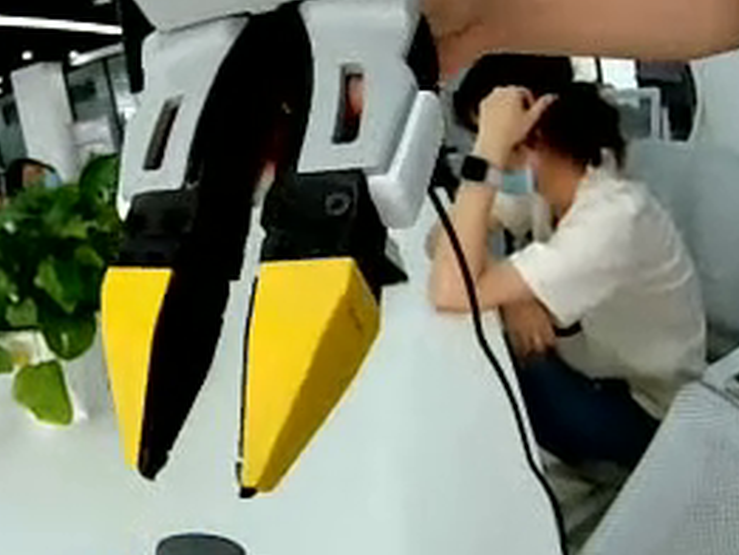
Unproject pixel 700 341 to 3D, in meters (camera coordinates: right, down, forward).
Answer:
(0.632, 0.099, 1.000)

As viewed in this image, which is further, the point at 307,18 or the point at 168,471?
the point at 168,471

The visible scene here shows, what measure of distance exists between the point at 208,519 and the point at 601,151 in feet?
2.466

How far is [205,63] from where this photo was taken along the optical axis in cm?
15.8

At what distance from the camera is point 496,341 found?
2.538 ft

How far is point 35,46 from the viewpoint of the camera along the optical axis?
16.338ft

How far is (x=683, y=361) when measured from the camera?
0.988 metres

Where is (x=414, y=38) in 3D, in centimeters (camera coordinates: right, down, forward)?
(1.5, -6.1, 14.7)

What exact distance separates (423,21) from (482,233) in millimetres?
696

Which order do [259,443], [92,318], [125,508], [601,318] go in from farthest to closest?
[601,318], [92,318], [125,508], [259,443]

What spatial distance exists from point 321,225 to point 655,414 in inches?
43.15

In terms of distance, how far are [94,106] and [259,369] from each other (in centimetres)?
618.8

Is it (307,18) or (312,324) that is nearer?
(312,324)

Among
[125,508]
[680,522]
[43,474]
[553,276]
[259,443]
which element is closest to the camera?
[259,443]

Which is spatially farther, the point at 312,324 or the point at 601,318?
the point at 601,318

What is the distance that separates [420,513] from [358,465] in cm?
9.2

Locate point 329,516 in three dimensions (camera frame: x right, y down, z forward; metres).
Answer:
(-0.026, 0.197, 0.474)

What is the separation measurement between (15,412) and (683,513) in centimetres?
75.4

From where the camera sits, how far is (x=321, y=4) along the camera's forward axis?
6.08 inches

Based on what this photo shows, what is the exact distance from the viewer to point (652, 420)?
1.028 m

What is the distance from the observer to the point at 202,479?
0.529 meters

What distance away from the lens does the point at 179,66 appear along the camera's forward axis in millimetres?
161

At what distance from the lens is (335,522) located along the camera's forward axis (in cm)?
46.6
